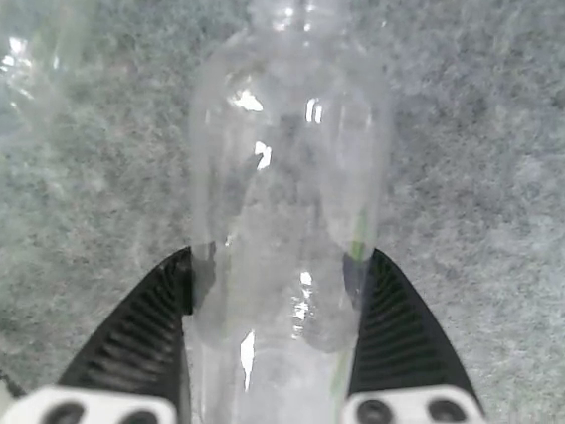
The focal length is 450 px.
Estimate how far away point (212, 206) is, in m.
0.126
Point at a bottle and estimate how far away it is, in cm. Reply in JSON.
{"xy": [291, 106], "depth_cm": 11.6}
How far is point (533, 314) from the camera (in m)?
0.155
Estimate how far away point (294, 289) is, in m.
0.134
